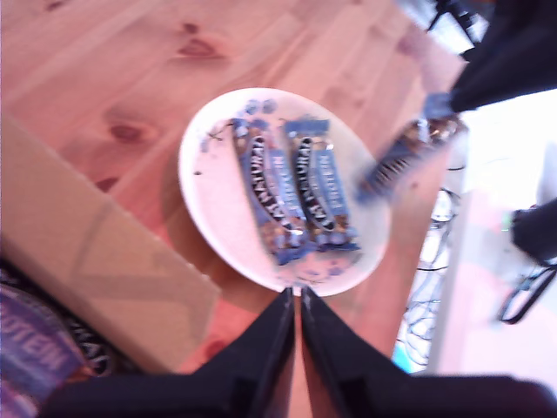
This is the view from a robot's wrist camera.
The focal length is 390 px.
Camera-to-spot at pixel column 444, row 300 range?
It's roughly 40.3 cm from the lens.

The spot at pixel column 60, row 115 or the spot at pixel column 32, row 212: which one is nearer the camera?
Going with the spot at pixel column 32, row 212.

Tell me how far into the scene the spot at pixel column 335, row 161 sits, measured from the camera.
36.9 cm from the camera.

how far is it the spot at pixel column 32, row 212 to the spot at pixel column 60, row 115
About 16.3 cm apart.

From where this photo was taken, how far away is the spot at pixel column 78, row 269?
Somewhere near 17.8 cm.

